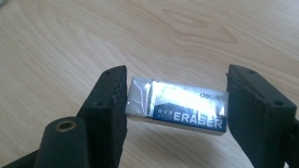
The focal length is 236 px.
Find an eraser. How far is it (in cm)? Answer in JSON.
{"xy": [176, 108], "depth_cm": 8.3}
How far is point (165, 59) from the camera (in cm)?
16.6
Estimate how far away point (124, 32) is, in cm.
17.9
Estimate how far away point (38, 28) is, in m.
0.186
